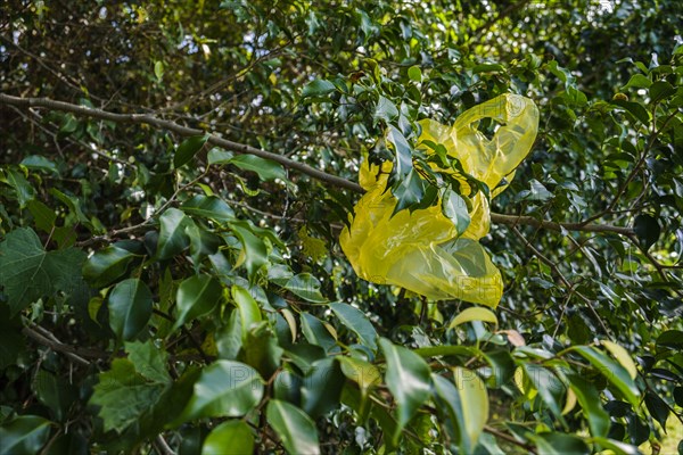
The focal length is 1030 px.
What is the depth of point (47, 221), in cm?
131.8
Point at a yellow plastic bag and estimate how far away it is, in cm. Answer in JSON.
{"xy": [430, 231], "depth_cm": 134.9}
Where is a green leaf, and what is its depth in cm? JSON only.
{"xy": [405, 381], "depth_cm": 95.7}
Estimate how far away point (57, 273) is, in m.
1.211
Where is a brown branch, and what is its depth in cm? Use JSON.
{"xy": [62, 346], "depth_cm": 130.1}
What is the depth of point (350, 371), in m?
1.009
